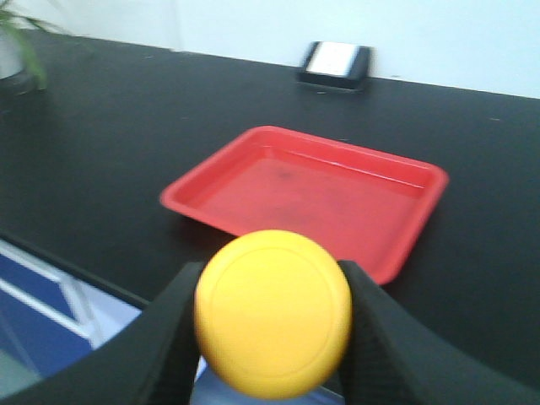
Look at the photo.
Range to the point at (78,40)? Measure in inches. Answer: 55.3
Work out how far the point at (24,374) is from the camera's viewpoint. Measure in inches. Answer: 50.8
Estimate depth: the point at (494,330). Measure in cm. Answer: 41.9
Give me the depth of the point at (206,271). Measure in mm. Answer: 105
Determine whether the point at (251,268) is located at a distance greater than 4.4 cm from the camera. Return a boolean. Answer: True
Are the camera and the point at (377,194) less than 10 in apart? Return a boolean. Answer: False
